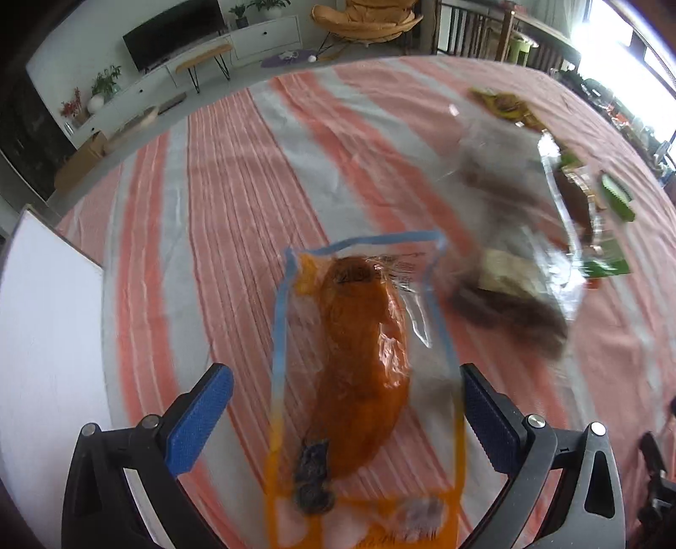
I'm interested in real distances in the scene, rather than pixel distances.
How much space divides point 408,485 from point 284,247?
14.0 centimetres

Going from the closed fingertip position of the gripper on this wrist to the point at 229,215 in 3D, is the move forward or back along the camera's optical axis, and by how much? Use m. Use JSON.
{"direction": "forward", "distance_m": 0.026}

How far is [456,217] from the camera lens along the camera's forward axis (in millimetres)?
144

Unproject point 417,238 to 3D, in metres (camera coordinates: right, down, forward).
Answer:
(0.042, -0.028, 0.140)

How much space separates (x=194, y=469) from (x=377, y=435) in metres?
0.102

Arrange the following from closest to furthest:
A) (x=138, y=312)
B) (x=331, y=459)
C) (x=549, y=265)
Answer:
1. (x=331, y=459)
2. (x=549, y=265)
3. (x=138, y=312)

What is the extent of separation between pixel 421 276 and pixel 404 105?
182mm

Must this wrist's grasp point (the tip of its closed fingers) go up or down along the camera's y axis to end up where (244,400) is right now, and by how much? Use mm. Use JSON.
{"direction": "down", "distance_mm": 20}

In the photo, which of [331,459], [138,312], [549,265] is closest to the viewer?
[331,459]

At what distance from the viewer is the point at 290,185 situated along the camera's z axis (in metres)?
0.161

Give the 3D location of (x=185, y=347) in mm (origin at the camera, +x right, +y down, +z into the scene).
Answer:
(-88, 33, 124)

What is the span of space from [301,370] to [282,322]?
2.6cm

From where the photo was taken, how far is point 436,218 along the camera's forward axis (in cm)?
14.4

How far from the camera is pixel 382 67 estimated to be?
24.3cm

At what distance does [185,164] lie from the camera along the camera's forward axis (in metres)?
0.188

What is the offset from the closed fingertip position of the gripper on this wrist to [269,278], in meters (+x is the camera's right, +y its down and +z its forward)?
(-0.039, -0.040, 0.005)

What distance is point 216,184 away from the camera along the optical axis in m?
0.170

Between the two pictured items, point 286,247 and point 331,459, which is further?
point 286,247

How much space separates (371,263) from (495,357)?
7.9 centimetres

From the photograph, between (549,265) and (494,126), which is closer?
(549,265)

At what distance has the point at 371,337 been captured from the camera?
103 mm

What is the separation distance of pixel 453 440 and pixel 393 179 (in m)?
0.156

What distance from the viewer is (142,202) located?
0.176 meters

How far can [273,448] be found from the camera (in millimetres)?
103

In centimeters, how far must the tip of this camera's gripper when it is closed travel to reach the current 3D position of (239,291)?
6.6

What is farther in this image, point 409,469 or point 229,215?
point 229,215

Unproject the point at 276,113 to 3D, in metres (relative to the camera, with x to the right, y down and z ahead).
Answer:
(-0.064, -0.170, 0.204)
